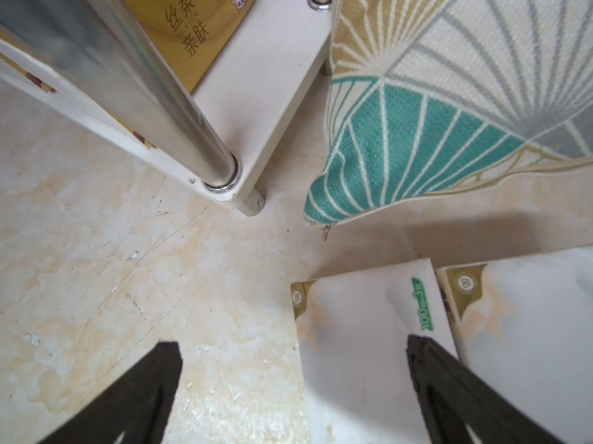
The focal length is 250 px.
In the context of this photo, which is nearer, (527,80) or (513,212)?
(527,80)

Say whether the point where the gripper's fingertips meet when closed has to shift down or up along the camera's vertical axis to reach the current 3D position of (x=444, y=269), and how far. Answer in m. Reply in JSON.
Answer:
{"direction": "up", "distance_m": 0.023}

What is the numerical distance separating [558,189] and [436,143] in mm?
177

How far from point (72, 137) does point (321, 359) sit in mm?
361

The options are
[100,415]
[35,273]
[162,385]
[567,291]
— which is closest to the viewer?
[100,415]

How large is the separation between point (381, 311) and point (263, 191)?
0.473 feet

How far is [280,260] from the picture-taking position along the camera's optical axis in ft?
0.716

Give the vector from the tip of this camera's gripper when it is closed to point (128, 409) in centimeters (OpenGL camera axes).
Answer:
(-4.8, -0.1, 2.4)

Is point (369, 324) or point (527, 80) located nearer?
point (527, 80)

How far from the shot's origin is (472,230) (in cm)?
20.1

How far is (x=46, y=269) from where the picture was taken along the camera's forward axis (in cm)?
25.1

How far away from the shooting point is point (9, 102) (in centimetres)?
32.3

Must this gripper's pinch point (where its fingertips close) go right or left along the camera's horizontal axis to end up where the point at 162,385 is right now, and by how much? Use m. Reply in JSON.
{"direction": "left", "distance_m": 0.047}

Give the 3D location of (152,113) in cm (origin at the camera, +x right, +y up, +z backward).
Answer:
(-5.9, 4.2, -10.1)

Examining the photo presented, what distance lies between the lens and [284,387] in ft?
0.633

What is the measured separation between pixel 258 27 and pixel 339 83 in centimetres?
12.5

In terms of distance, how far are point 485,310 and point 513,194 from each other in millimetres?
119

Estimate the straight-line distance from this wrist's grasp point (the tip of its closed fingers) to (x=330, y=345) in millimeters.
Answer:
55

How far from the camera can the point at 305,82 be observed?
0.618ft

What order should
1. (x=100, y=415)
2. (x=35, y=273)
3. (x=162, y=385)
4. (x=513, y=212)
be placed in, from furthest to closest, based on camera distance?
(x=35, y=273) > (x=513, y=212) > (x=162, y=385) > (x=100, y=415)

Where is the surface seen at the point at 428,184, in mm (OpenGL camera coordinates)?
(64, 17, -121)

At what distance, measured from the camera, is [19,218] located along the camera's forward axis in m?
0.273

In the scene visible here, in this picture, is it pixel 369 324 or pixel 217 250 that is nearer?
pixel 369 324

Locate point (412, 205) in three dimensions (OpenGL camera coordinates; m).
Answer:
(0.098, 0.013, -0.213)

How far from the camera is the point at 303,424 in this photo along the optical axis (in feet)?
0.607

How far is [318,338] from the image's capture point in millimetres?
147

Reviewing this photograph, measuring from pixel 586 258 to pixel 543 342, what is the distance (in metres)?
0.052
